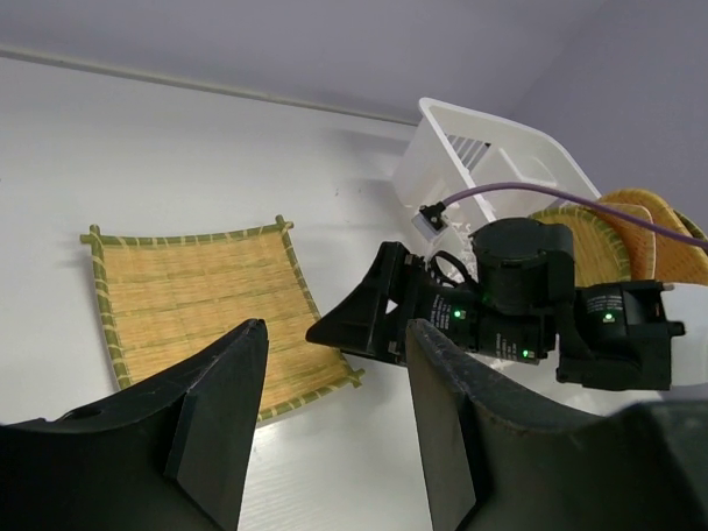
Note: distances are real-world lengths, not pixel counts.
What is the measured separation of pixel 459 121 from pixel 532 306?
1.380 ft

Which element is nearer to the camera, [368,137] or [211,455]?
[211,455]

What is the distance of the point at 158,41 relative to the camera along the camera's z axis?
618mm

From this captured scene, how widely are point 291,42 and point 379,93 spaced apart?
201 millimetres

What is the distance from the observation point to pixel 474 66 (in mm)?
863

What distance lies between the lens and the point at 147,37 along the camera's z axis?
1.994 feet

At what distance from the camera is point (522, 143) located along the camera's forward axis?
0.771m

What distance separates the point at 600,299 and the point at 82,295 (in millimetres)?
437

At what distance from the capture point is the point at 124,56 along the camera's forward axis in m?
0.615

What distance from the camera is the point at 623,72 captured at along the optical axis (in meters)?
0.807

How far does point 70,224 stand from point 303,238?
249mm

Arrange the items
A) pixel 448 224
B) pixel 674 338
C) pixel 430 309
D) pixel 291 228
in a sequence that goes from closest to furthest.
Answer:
pixel 674 338 < pixel 430 309 < pixel 448 224 < pixel 291 228

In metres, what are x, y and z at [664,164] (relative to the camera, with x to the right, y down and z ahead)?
(0.520, -0.169, 0.762)

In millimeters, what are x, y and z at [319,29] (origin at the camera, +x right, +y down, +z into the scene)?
(-52, -355, 691)

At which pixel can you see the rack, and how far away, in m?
(443, 148), 0.595 m

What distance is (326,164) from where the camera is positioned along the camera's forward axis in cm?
68.3

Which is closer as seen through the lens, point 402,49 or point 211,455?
point 211,455

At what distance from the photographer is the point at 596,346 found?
0.337 meters
